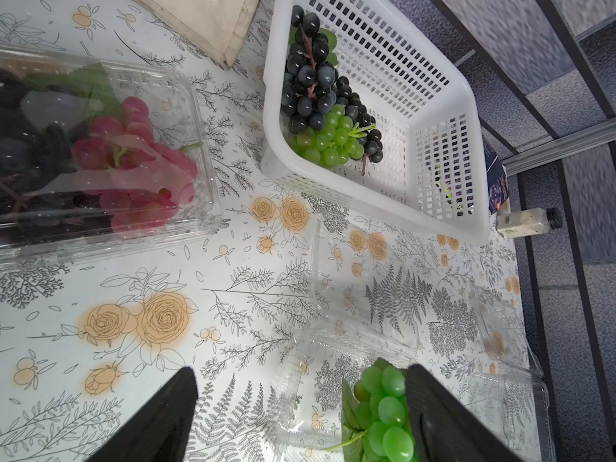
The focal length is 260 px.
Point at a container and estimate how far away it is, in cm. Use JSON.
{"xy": [364, 289], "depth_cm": 35.8}
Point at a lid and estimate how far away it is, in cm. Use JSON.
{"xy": [551, 212], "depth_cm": 53.6}
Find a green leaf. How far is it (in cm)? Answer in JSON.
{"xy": [351, 403], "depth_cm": 23.1}
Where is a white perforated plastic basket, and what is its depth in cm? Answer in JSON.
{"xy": [423, 191], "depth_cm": 43.2}
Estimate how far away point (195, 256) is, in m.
0.25
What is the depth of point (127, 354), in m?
0.21
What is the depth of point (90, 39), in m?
0.24
